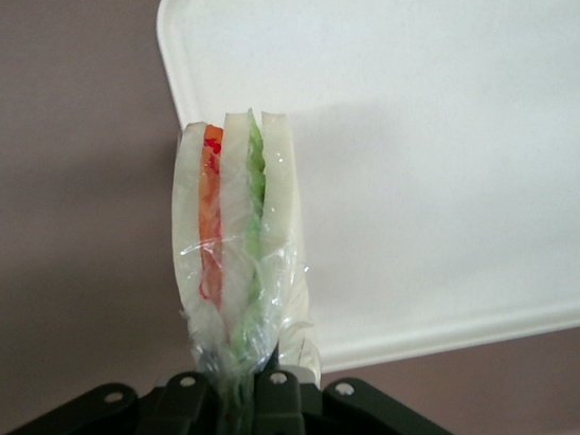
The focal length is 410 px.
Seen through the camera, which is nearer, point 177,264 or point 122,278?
point 177,264

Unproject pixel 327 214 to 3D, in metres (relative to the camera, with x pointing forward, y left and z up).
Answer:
(0.269, -0.025, 0.002)

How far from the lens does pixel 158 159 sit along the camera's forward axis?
10.21 inches

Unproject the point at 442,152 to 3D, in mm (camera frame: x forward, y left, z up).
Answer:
(258, -98, 41)

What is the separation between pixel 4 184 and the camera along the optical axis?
264mm

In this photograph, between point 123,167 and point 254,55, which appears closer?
point 254,55

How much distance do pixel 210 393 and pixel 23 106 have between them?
22.3 cm

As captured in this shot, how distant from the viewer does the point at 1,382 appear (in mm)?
311

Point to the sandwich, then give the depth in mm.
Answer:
[235,241], 134 mm

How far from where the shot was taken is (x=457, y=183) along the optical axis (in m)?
0.265

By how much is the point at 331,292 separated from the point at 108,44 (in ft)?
0.687

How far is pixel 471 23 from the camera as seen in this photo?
0.235m

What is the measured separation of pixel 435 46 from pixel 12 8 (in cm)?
24.3

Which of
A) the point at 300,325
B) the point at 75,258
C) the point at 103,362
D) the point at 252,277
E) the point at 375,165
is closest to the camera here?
the point at 252,277

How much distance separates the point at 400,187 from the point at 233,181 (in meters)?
0.152

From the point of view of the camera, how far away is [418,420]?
9.8cm

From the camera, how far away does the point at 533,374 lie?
0.314 meters

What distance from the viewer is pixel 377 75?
24.3cm
